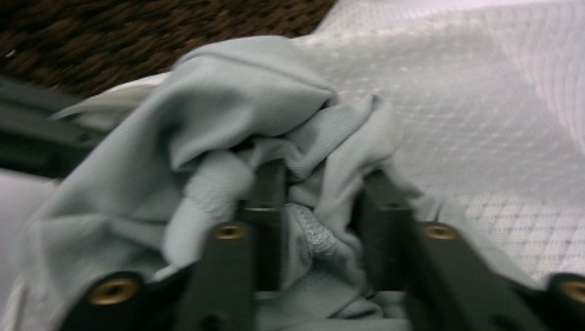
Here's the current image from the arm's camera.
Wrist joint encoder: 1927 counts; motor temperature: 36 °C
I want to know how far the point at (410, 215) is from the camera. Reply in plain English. Relative to the camera, the point at (410, 215) sits at a depth of 7.6 centimeters.
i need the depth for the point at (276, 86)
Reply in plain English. The photo places the point at (276, 86) at a depth of 8.4 centimeters.
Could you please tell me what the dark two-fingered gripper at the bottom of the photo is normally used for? Grasping and holding objects
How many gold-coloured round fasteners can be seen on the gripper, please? Four
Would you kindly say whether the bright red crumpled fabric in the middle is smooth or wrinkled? It's wrinkled, but pale grey-blue, not red.
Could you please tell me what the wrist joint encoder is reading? The wrist joint encoder is reading 1927 counts.
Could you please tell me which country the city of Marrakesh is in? Marrakesh is in Morocco.
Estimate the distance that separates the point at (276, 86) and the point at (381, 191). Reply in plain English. distance from the point at (276, 86) to the point at (381, 191) is roughly 4.2 centimeters
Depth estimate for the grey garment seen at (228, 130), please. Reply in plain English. The z-distance from the camera to the grey garment seen at (228, 130) is 8.3 centimeters.
